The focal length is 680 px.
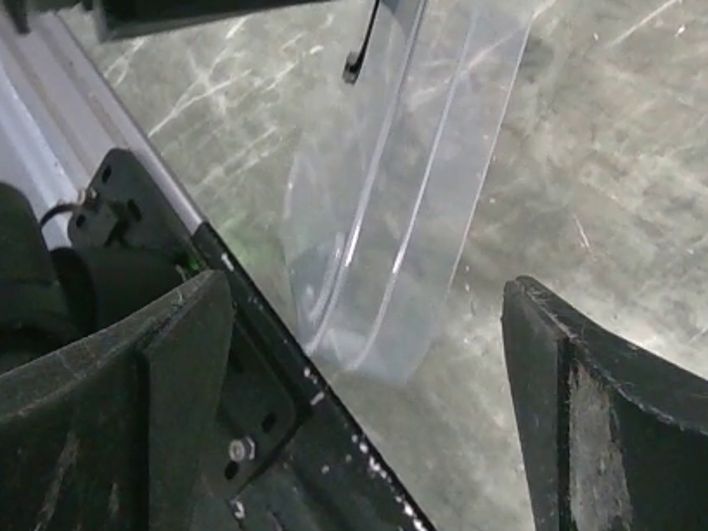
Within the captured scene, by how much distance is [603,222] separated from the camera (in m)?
0.240

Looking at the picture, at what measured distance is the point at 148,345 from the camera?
106mm

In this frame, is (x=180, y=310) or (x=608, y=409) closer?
(x=608, y=409)

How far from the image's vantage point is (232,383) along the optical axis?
0.337m

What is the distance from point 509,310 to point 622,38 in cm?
14.6

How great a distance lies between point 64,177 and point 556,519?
0.407 m

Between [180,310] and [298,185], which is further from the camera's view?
[298,185]

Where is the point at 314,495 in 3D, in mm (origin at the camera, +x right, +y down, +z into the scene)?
(-17, 102, 316)

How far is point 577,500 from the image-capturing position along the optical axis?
3.68 inches

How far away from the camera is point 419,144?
0.286 m

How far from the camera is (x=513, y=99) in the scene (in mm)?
261

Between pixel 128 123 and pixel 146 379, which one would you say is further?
pixel 128 123

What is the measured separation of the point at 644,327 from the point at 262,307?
18.0cm

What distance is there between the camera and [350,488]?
0.305 metres

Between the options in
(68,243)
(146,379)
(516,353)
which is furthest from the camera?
(68,243)

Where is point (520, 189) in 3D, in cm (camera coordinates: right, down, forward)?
(6.4, -3.0, 25.9)

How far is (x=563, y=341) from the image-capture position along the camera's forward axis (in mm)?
101

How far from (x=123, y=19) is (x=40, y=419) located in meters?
0.115

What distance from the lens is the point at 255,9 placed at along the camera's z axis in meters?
0.170

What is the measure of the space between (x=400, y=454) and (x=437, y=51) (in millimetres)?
171

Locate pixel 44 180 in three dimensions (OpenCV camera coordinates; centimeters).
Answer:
(-20.3, -5.6, 45.4)

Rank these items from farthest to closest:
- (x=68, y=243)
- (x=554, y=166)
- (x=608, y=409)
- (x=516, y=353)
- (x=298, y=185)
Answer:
(x=68, y=243)
(x=298, y=185)
(x=554, y=166)
(x=516, y=353)
(x=608, y=409)
